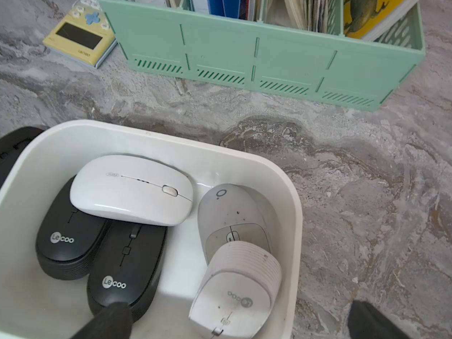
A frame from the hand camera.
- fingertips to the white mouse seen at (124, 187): 174mm
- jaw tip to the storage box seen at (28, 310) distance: 202mm
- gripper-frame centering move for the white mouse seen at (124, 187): left by 110mm, then down by 21mm
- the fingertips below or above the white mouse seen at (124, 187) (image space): below
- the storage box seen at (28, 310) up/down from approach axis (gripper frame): down by 88mm
